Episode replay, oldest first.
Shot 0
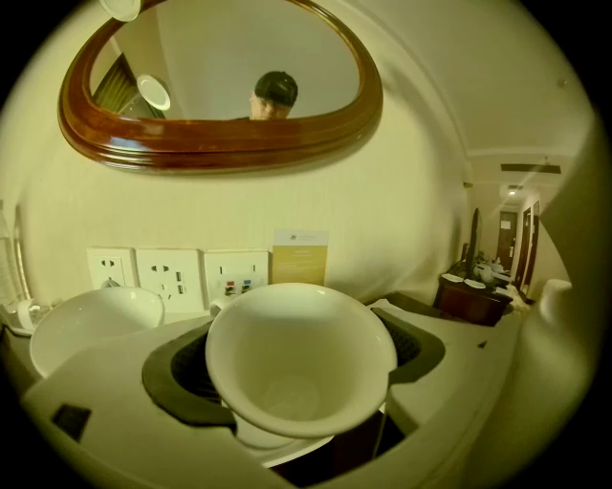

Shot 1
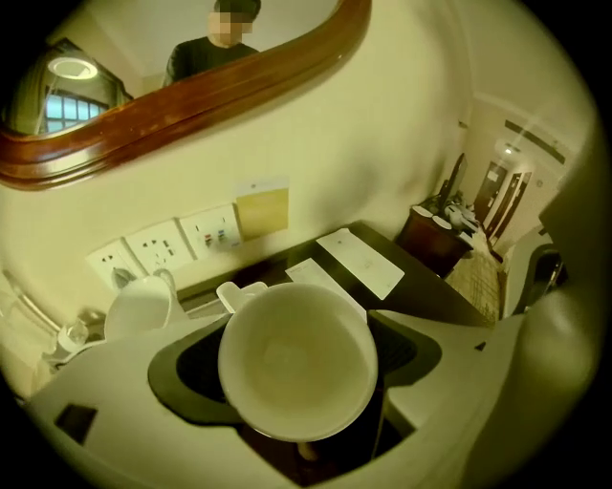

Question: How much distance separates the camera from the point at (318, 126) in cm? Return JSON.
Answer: {"value_cm": 22.2}

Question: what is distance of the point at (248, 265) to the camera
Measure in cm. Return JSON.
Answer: {"value_cm": 31.0}

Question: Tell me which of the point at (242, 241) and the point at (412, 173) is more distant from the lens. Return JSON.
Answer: {"value": "point at (412, 173)"}

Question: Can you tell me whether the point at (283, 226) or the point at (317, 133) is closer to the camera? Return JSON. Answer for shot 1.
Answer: {"value": "point at (317, 133)"}

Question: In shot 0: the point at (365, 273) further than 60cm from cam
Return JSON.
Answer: {"value": false}

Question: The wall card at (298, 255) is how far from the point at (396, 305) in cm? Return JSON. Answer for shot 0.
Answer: {"value_cm": 29.7}

